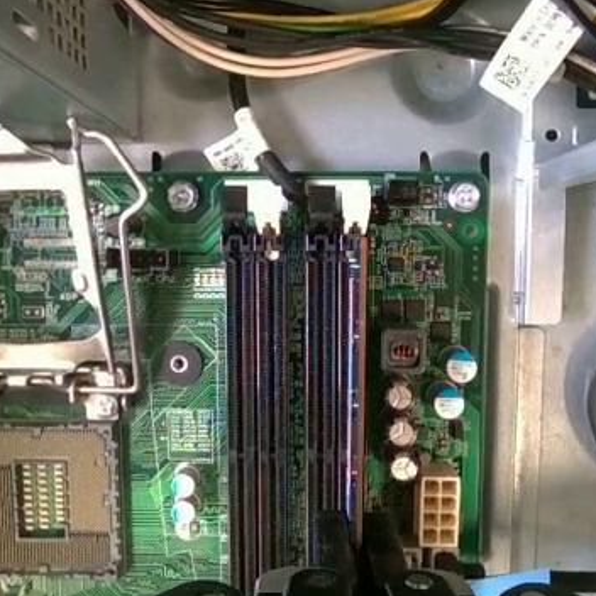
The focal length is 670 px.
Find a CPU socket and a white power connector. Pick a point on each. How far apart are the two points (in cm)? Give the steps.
CPU socket: pixel (38, 496), depth ≈ 18.0 cm
White power connector: pixel (439, 508), depth ≈ 16.8 cm
Gap across the image ≈ 10.6 cm
Depth gap = 18.0 - 16.8 = 1.2 cm
Total distance = √(gap across the image² + depth gap²) = √(10.6² + 1.2²) = 10.7 cm
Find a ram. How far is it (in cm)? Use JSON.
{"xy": [354, 369], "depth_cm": 15.9}
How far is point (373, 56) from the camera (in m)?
0.175
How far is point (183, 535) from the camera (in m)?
0.181
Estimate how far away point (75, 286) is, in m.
0.159
